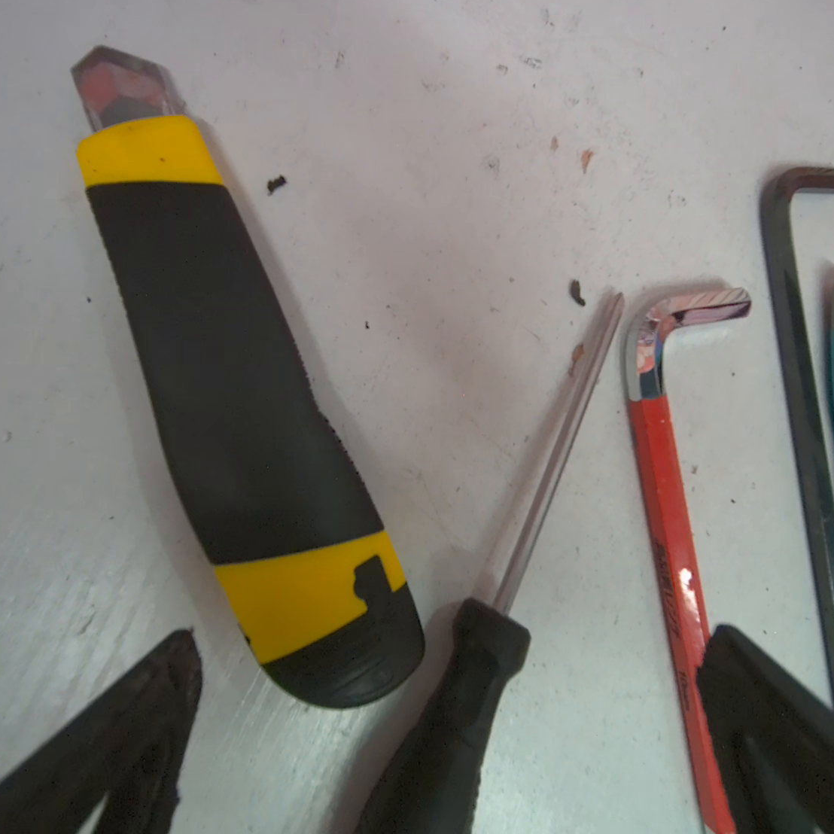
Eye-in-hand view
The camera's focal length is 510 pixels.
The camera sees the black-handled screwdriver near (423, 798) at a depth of 0.12 m.
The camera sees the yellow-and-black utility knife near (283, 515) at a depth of 0.12 m.
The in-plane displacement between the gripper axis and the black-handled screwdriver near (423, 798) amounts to 0.00 m left and 0.05 m down.
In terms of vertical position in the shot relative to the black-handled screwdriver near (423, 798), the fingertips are further up.
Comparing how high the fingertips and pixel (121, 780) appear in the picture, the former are higher.
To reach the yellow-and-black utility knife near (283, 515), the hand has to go left.
